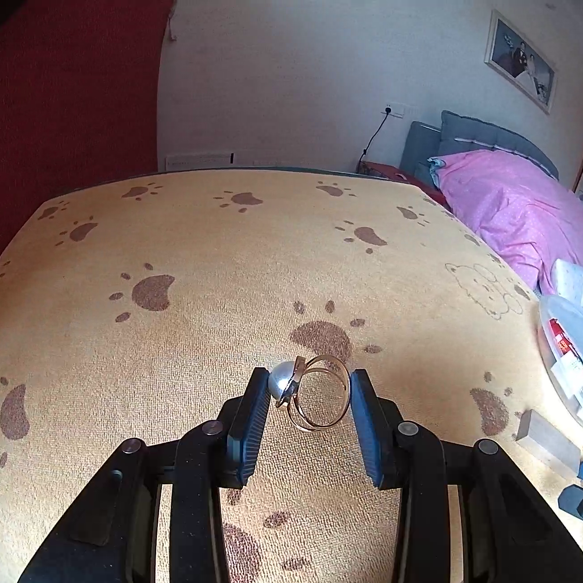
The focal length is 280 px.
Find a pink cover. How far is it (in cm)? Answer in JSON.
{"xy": [520, 211], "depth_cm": 90.4}
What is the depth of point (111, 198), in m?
0.31
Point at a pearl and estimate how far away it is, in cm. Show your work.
Pixel: (279, 377)
Edges: (272, 395), (286, 361)
Size in pixels = √((286 - 272)² + (395 - 361)²) = 37 px
Physical size ≈ 1.6 cm
Distance from the camera = focal length × physical size / size in pixels = 280 × 1.6 / 37 = 12.1 cm
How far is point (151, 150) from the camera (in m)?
1.07
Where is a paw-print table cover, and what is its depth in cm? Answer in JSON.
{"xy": [134, 304], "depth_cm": 18.7}
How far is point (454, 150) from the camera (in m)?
1.36
